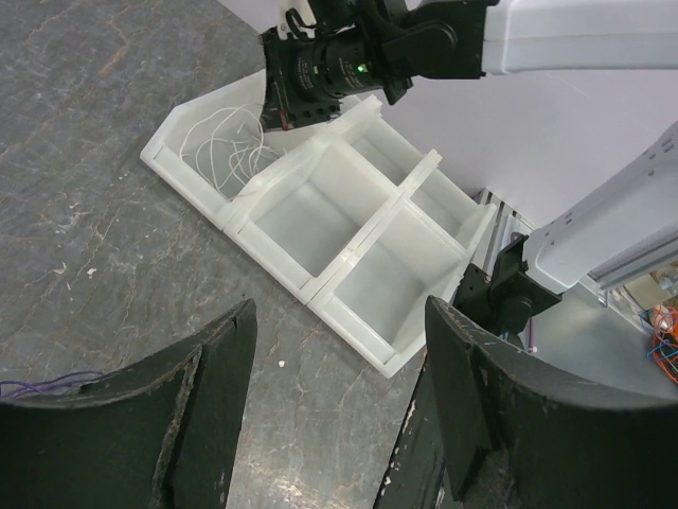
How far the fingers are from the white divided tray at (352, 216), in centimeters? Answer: 43.3
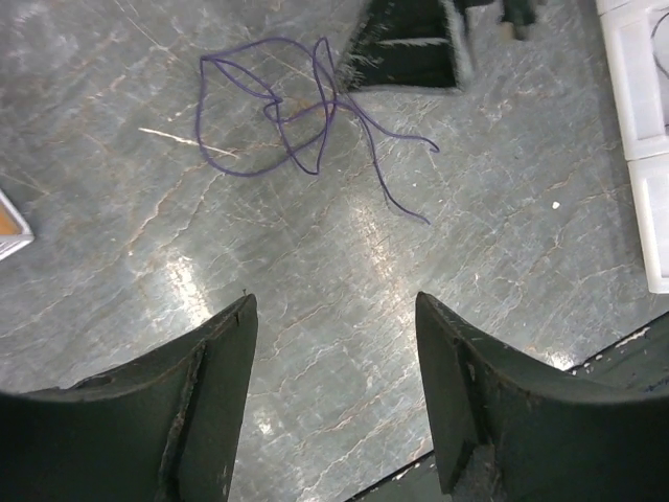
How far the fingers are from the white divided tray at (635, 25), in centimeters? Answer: 34.5
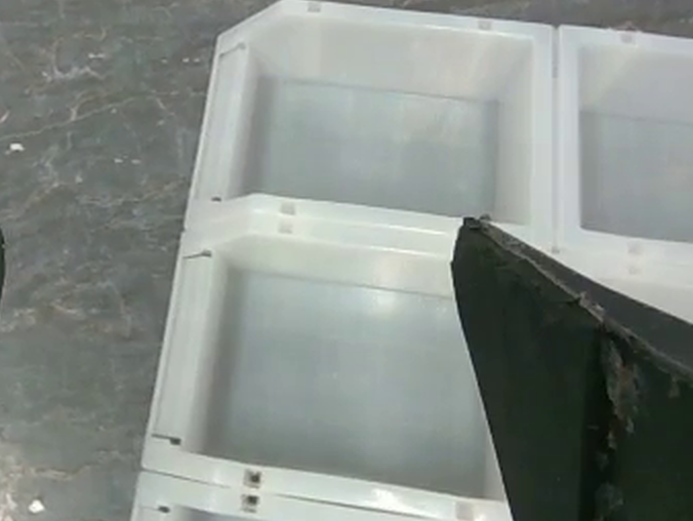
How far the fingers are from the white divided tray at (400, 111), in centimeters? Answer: 34.8
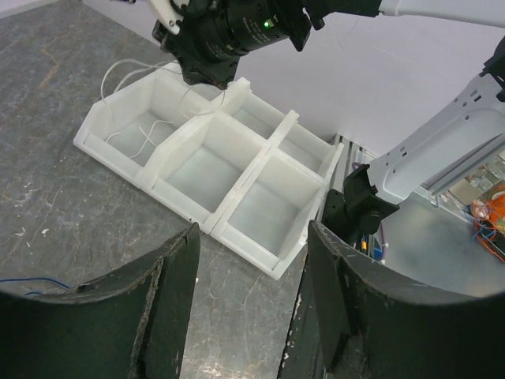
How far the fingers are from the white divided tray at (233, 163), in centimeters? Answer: 43.8
